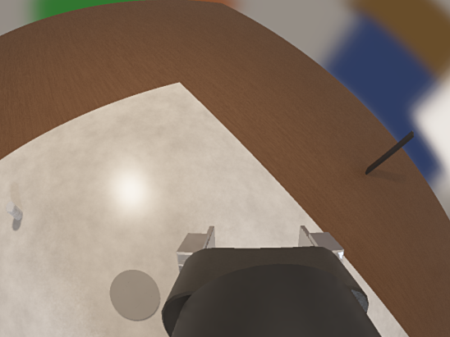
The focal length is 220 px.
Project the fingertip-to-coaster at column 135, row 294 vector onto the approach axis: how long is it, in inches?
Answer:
4.0
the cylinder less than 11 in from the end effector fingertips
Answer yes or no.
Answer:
no
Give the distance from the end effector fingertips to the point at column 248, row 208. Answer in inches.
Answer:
12.1
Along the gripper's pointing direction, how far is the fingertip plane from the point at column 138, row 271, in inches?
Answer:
5.1
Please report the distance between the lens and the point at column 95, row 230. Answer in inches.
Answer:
12.6
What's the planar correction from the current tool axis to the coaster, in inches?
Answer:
left: 7.4 / down: 6.3
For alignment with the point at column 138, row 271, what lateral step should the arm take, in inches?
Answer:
left: 7.4
